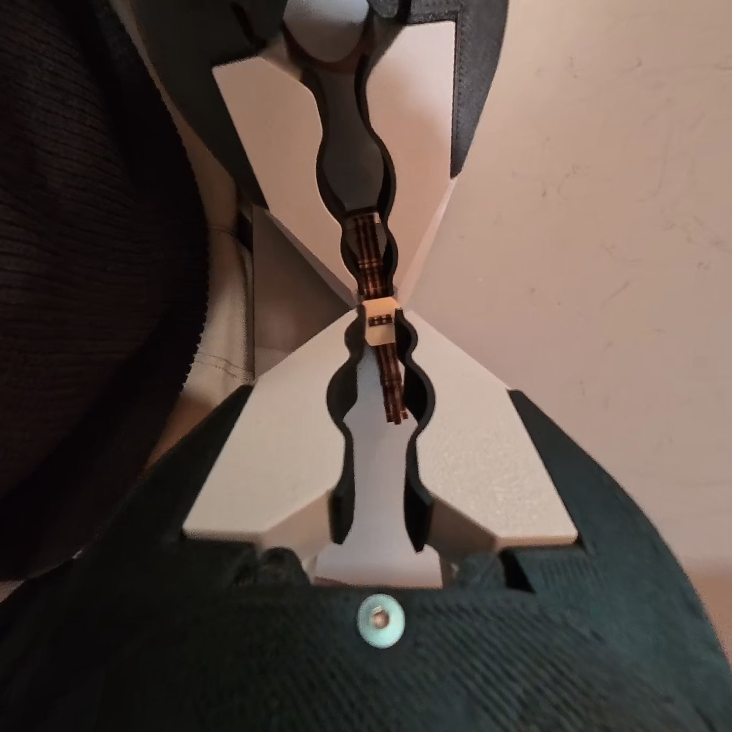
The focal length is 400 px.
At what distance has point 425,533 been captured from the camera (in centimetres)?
7.7

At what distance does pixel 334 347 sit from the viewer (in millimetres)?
109

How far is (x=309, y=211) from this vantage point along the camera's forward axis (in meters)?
0.130

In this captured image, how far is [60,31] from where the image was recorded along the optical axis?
7.03 inches

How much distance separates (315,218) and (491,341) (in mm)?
106

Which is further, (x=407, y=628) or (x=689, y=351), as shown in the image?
(x=689, y=351)

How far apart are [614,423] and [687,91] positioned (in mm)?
164

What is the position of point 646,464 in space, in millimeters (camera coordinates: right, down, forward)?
(143, 49, 198)

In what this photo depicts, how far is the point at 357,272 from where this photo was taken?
0.504ft

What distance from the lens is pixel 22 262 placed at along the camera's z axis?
158 millimetres

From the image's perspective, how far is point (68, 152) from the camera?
17.8 centimetres

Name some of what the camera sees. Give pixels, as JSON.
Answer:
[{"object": "strip", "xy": [393, 385]}]

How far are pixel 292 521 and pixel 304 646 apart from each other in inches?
0.80

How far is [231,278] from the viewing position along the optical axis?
261 mm

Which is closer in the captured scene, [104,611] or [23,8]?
[104,611]

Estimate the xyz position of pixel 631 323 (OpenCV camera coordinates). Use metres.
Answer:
(0.132, -0.021, 0.191)

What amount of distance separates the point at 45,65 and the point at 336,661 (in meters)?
0.245
